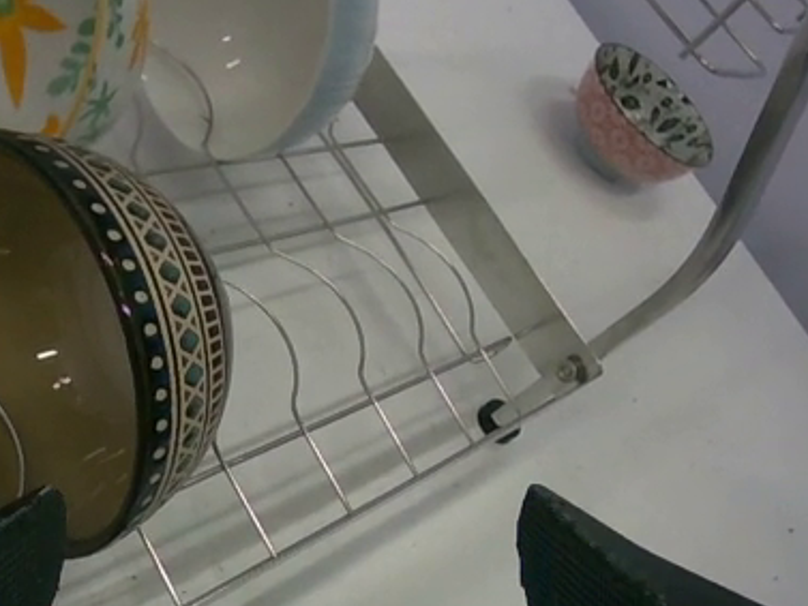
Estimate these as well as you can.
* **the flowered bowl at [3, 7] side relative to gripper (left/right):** left
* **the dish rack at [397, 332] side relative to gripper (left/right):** right
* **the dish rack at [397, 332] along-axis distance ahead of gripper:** 9.4 inches
